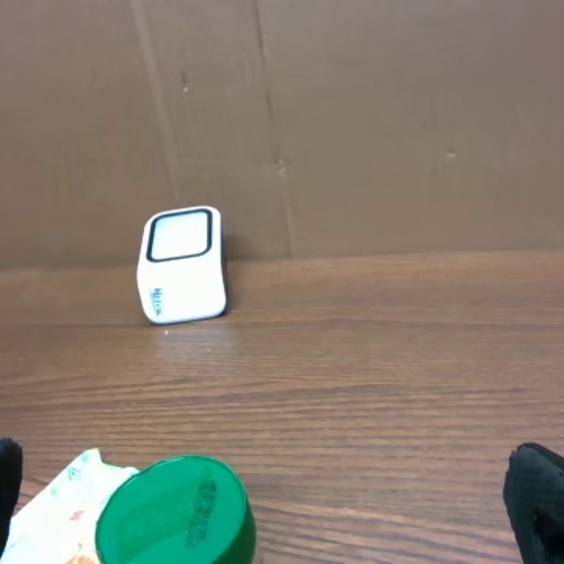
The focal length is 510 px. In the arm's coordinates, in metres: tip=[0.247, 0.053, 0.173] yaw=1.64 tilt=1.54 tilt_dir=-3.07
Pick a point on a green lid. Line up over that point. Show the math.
Green lid: pixel (177, 514)
Spot straight below the gripper: below the picture
Offset right in the picture ≈ -0.053 m
Offset up in the picture ≈ 0.078 m
Picture right, in the arm's axes = (cos(yaw), sin(yaw)) = (cos(1.64), sin(1.64)) = (-0.069, 0.998)
Picture up, in the arm's axes = (-sin(yaw), cos(yaw)) = (-0.998, -0.069)
Move = offset right · picture right + offset up · picture up = -0.053 · (-0.069, 0.998) + 0.078 · (-0.998, -0.069) = (-0.074, -0.058) m
New position = tip + move = (0.247, 0.053) + (-0.074, -0.058) = (0.173, -0.005) m
Distance to move = √((-0.074)² + (-0.058)²) = 0.094 m
Lined up to begin with (within 0.02 m)? 0.094 ≥ 0.02, so no
